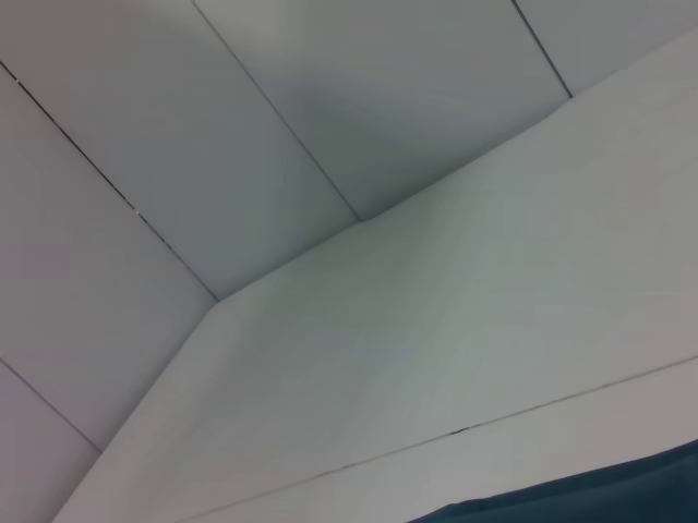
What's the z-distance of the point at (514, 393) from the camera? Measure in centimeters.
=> Somewhere near 48.7 cm.
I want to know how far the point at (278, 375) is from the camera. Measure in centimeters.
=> Approximately 80.5 cm.
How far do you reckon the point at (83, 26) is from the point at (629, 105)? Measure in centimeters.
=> Around 81.3 cm, point to point.
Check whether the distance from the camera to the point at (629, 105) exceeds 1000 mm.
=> no
